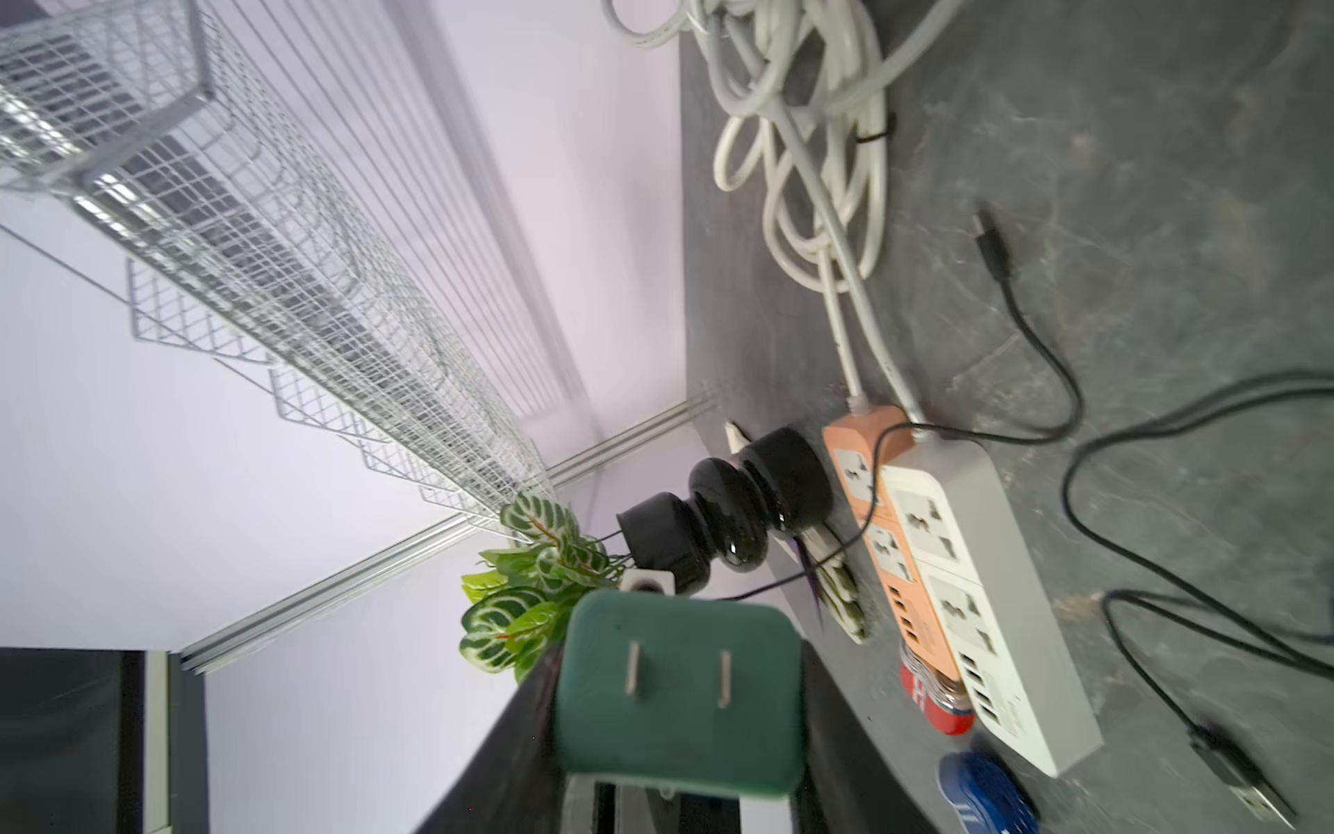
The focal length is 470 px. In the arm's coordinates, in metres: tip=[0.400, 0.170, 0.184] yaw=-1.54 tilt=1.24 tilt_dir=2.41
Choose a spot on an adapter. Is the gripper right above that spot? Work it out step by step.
Adapter: at (679, 687)
Where the gripper would land: (1267, 321)
Gap right in the picture ≈ 0.001 m
Gap up in the picture ≈ 0.021 m, after correcting for the viewing angle (in raw pixels, the point is below the landing spot)
Picture right, in the arm's axes = (cos(yaw), sin(yaw)) = (cos(-1.54), sin(-1.54)) = (0.031, -1.000)
Picture up, in the arm's axes = (-sin(yaw), cos(yaw)) = (1.000, 0.031)
Move = gap right × picture right + gap up × picture up = 0.001 × (0.031, -1.000) + 0.021 × (1.000, 0.031) = (0.021, 0.000) m
New position = tip + move = (0.400, 0.170) + (0.021, 0.000) = (0.421, 0.170) m
Length of the move = √(0.021² + 0.000²) = 0.021 m
Lined up (within 0.02 m)? 0.021 ≥ 0.02, so no
